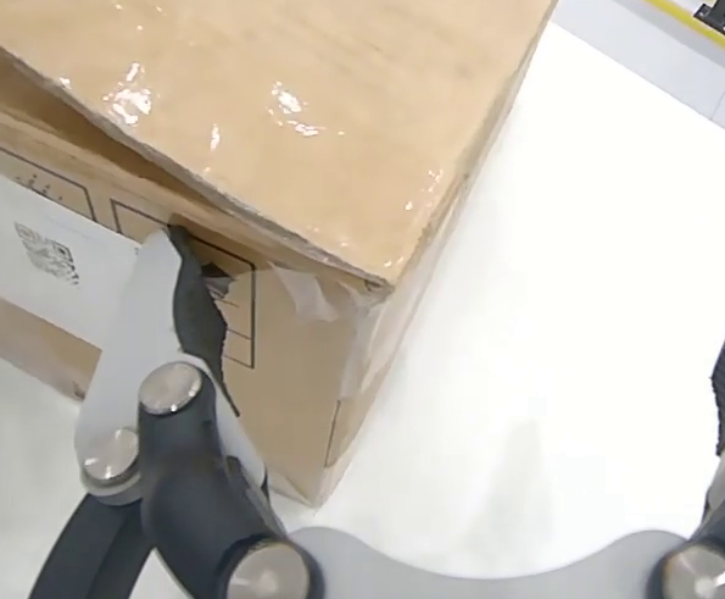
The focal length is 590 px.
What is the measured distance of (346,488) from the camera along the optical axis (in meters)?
0.269

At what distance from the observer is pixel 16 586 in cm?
24.9

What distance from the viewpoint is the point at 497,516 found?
0.267m

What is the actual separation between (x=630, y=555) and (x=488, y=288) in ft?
0.854

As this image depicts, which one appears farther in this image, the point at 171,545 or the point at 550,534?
the point at 550,534

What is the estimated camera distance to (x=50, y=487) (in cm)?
26.4

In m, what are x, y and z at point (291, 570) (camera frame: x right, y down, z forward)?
(-0.006, 0.025, 0.066)

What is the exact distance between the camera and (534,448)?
28.1cm

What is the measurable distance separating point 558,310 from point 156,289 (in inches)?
9.61

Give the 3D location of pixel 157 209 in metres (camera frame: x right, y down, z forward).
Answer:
(-0.040, -0.018, 0.128)

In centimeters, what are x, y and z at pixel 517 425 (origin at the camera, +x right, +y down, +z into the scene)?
(7.1, 6.0, 28.5)

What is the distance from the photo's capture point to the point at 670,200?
1.199 feet

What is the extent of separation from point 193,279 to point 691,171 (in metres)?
0.381

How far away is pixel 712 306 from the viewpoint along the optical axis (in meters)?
0.324

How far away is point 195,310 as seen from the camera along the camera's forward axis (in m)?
0.114

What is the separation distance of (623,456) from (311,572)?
0.254 m

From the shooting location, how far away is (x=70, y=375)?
255 mm

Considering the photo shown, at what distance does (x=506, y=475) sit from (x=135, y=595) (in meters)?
0.141
